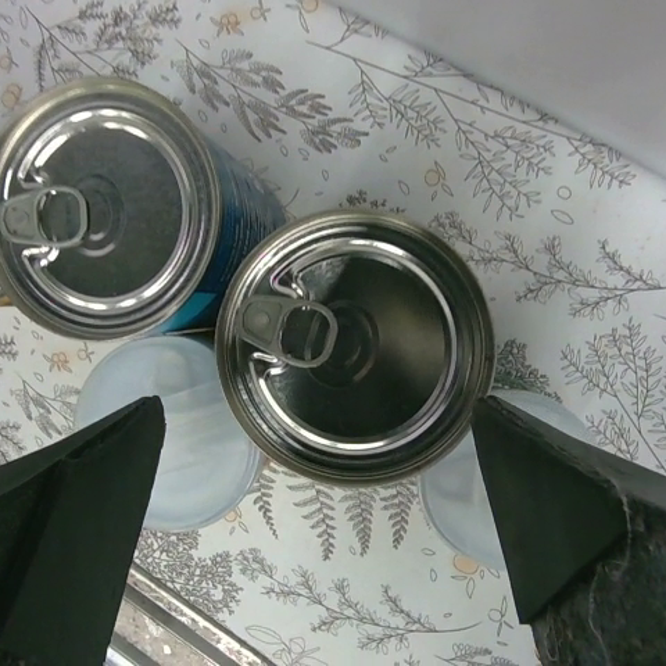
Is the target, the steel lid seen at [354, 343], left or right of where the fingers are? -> Right
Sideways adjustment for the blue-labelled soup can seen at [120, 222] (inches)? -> Left: 2.6 in
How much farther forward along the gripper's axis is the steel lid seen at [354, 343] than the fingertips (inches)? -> Roughly 1.0 in
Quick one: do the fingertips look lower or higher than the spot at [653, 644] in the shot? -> Higher
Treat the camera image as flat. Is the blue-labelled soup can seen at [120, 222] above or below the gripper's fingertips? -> Above
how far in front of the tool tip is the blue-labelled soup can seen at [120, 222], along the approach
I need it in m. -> Roughly 0.063 m
